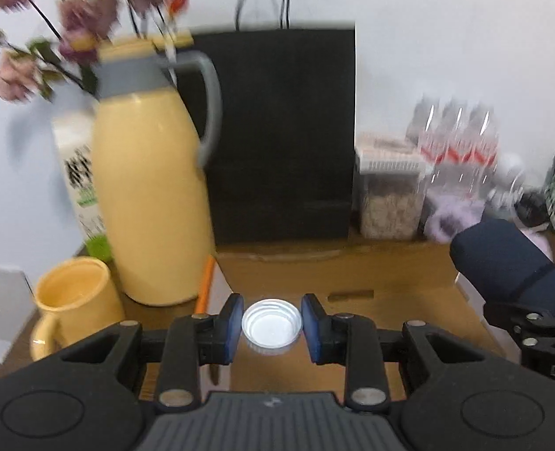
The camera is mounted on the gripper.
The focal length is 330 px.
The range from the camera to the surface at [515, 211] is 56.9 cm.
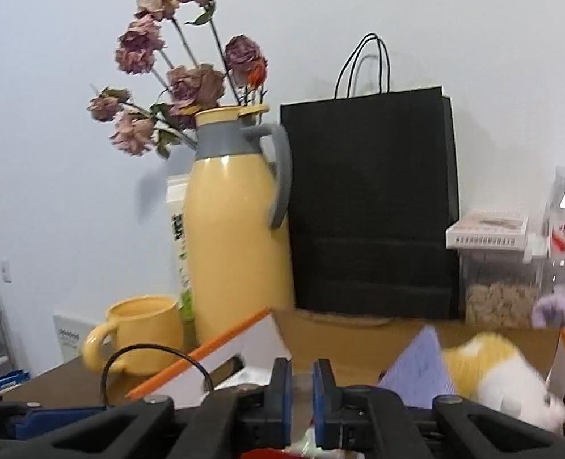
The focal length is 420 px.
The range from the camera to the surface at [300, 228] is 62.3 cm.
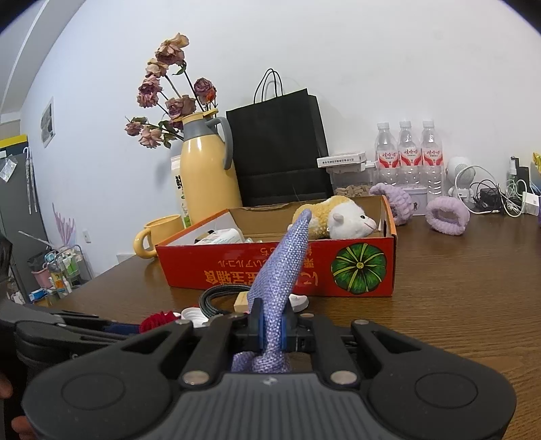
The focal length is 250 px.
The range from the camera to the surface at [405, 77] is 48.6 cm.
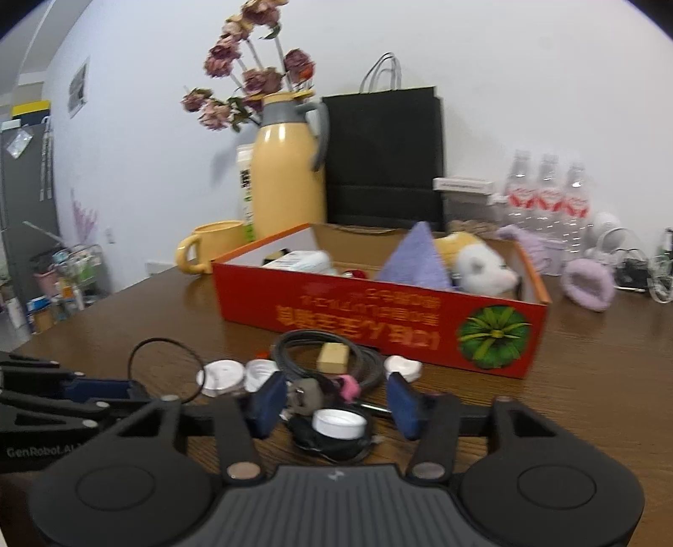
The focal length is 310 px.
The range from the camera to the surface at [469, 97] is 54.6 cm.
